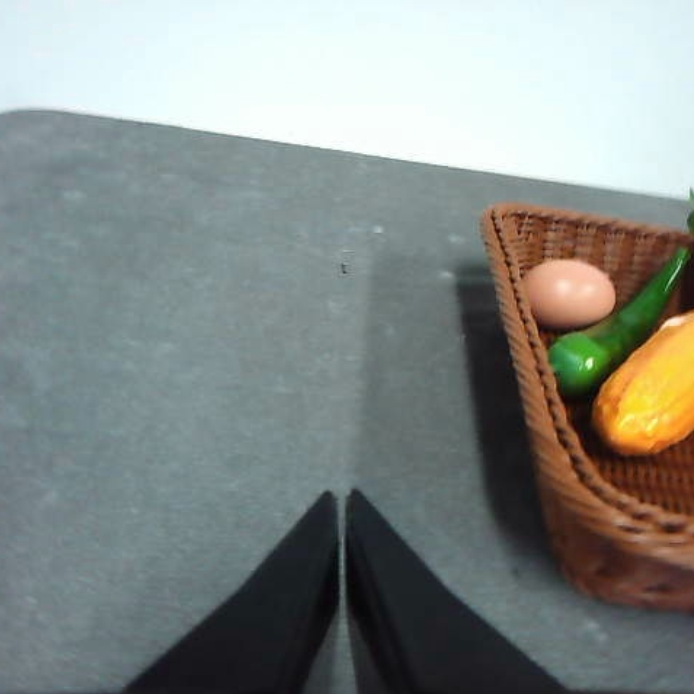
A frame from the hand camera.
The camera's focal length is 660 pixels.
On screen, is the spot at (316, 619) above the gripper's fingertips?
Nope.

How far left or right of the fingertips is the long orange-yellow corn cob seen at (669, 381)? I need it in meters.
Should be 0.151 m right.

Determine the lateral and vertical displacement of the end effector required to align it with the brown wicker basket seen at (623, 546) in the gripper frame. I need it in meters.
The gripper should go 0.089 m right and 0.062 m down.

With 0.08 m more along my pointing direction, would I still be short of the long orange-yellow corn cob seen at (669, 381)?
yep

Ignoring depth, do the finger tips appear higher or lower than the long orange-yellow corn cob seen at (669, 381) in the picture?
In the picture, the finger tips appear lower than the long orange-yellow corn cob seen at (669, 381).

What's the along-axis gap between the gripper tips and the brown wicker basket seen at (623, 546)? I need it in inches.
About 2.8 in, forward only.

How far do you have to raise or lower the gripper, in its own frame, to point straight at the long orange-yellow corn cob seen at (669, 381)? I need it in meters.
It's 0.051 m down in the gripper's frame.

